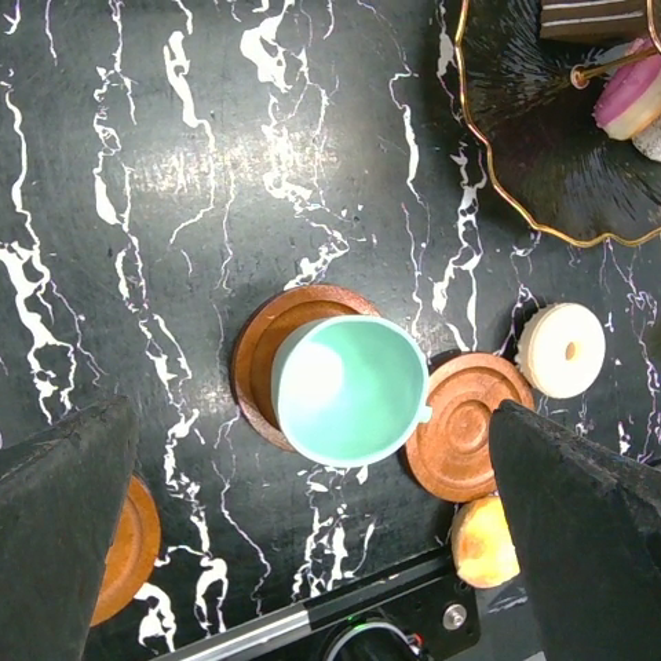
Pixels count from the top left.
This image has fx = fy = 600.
Operator: Determine if the end effector, advanced 100 millimetres along its pointing direction, would still be short of the donut near column 563, row 338. Yes or no?
Robot: yes
Operator: Identify whether the brown saucer near column 478, row 379 is left or right of the gripper in the image.
Robot: Hmm, right.
Operator: Please estimate the fingertips' distance from the teal cup.
Robot: I estimate 236 millimetres.
Operator: Is the donut near column 563, row 338 on the gripper's right or left side?
Robot: Confirmed: right.
Operator: How far in the gripper's pointing direction does the brown saucer near column 478, row 379 lie beyond the fingertips?
Robot: Around 167 millimetres to go.
